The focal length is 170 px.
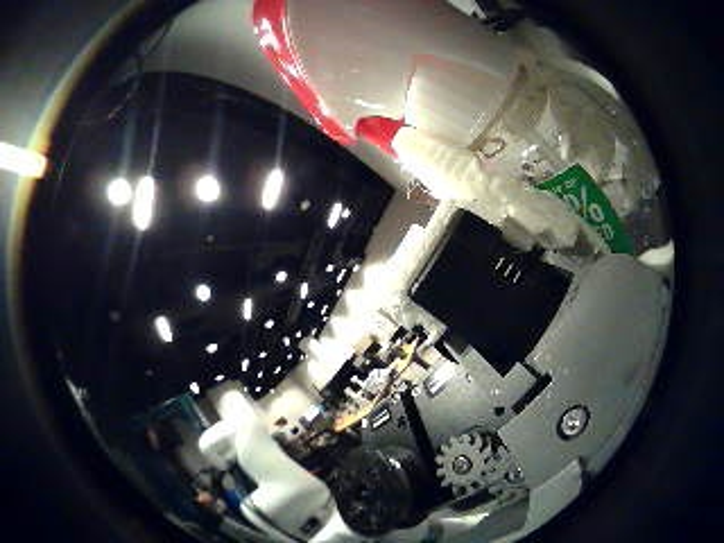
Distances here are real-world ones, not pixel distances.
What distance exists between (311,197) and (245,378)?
20.652ft

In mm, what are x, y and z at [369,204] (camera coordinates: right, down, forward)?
(337, -2137, 5516)

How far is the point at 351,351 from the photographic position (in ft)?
20.66

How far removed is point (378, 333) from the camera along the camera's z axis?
573.2 cm

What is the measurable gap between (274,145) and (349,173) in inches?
86.90

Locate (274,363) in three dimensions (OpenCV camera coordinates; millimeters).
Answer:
(-3346, 3728, 5790)

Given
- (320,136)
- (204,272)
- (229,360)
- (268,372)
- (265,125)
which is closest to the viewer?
(265,125)

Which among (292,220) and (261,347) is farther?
(261,347)

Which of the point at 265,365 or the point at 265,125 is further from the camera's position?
the point at 265,365

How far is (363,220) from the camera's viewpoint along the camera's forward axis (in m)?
5.70

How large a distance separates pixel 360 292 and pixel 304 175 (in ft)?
14.98

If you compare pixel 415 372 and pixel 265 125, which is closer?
pixel 265 125

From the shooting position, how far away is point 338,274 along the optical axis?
250.37 inches

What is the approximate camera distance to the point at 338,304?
23.302 feet

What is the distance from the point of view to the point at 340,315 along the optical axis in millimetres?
6924

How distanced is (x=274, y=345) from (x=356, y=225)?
502.4cm

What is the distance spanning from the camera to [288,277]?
4452 millimetres

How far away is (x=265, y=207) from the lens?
248.4 cm

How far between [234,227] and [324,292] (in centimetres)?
421.1

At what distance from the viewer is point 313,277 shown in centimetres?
532.3

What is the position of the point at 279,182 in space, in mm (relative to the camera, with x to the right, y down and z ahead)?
(-1303, -1405, 2438)

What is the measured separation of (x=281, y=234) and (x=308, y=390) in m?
6.48

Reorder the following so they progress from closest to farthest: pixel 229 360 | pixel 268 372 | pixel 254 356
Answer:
pixel 229 360 → pixel 254 356 → pixel 268 372
